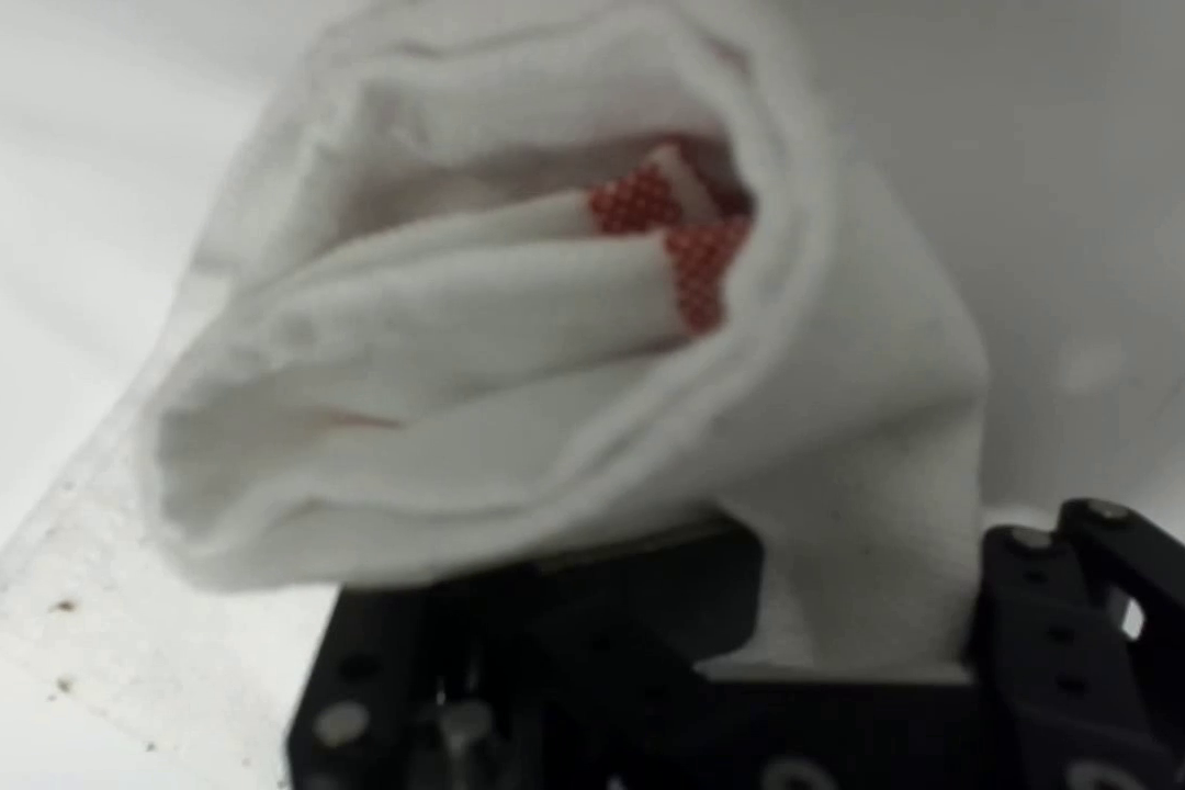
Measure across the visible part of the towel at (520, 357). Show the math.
Physical size ≈ 16.0 cm
Edge pixels: (105, 430), (949, 282)
Size in pixels = √((949 − 105)² + (430 − 282)²) = 857 px
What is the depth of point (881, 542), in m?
0.13
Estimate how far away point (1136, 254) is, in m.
0.13
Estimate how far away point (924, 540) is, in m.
0.12
